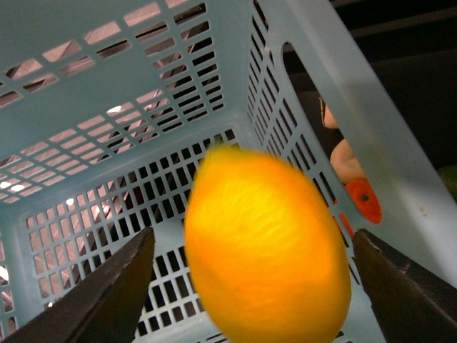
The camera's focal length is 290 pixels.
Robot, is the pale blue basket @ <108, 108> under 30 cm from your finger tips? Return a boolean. true
